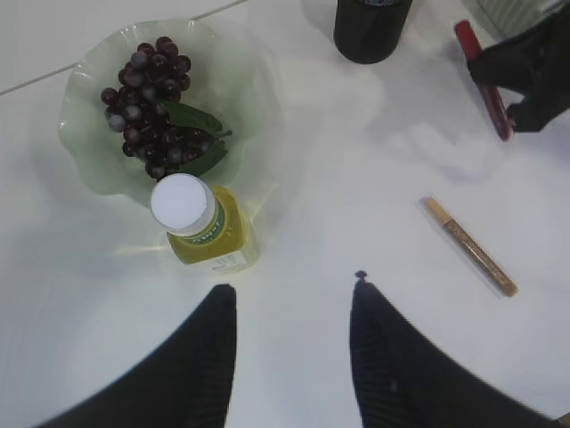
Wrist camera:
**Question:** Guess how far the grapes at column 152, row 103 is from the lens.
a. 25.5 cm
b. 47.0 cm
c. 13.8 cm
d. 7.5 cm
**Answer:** b.

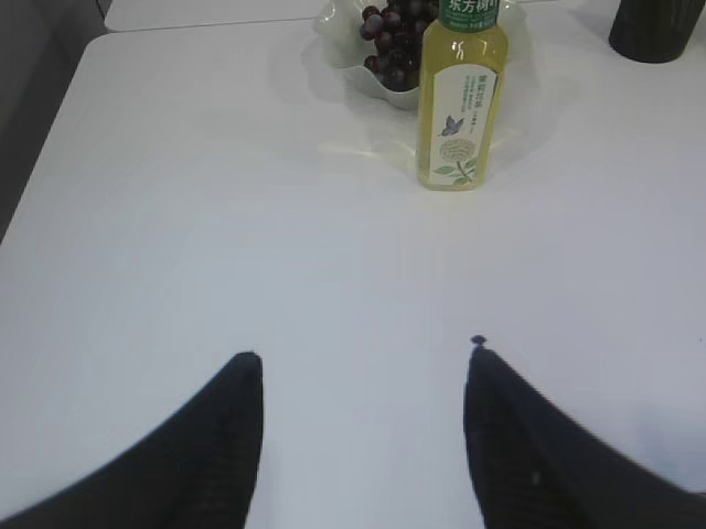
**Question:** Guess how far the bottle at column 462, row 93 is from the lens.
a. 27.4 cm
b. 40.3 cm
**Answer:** b.

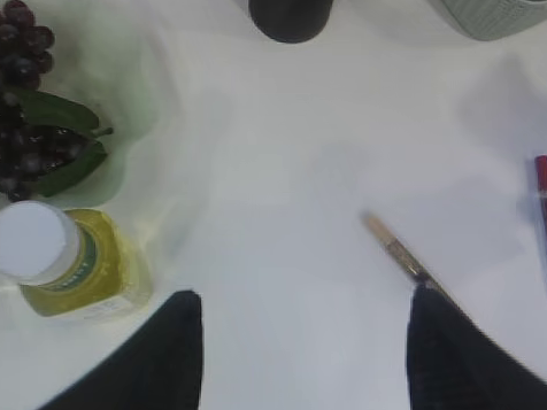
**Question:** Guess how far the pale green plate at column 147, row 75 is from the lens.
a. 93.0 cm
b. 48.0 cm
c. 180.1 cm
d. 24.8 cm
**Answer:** b.

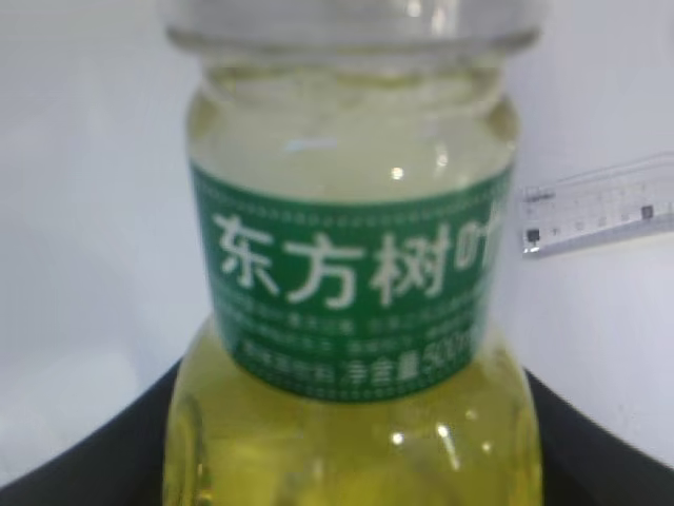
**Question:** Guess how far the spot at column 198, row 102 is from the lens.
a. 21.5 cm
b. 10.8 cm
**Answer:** a.

